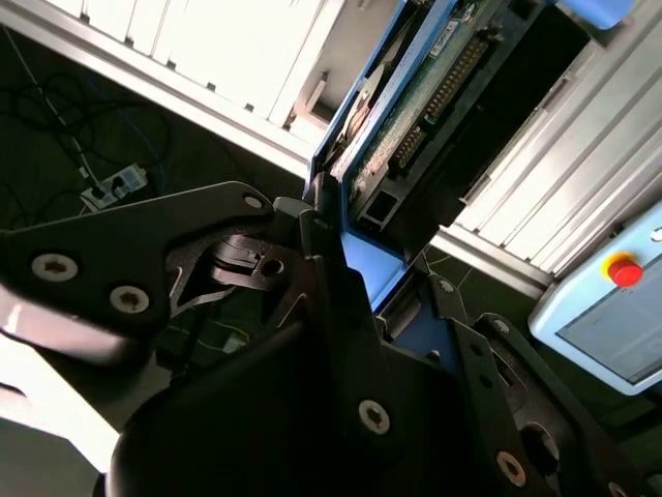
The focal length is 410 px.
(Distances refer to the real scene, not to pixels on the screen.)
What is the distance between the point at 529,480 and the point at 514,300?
5.444ft

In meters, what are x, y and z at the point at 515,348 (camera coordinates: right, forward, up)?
(0.052, 0.113, -0.028)

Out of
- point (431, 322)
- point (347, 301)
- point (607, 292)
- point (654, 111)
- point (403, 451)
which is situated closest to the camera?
point (403, 451)

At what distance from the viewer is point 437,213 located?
129mm

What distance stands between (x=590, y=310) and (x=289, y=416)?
520 mm

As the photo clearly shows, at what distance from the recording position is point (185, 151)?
50.16 inches

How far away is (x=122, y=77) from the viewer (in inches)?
14.98

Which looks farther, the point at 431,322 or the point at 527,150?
the point at 527,150

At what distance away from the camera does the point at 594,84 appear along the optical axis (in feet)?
1.254

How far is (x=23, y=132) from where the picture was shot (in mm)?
1239

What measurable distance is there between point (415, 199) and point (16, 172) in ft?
5.188

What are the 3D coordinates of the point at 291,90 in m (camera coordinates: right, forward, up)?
(-0.037, 0.389, 0.149)

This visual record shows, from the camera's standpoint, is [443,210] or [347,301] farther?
[443,210]

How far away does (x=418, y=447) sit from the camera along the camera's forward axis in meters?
0.072

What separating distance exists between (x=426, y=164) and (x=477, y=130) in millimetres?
17

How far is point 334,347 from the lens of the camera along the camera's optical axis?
7.5cm

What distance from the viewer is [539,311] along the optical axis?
1.609 ft

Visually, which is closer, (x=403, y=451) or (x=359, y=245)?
(x=403, y=451)

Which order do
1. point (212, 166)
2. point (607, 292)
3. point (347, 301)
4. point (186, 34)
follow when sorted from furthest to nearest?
point (212, 166), point (607, 292), point (186, 34), point (347, 301)

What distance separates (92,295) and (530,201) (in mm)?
463

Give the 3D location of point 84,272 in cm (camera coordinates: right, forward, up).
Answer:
(-4.1, 6.8, -0.4)

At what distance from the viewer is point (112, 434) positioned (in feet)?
0.199

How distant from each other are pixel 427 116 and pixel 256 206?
0.184ft
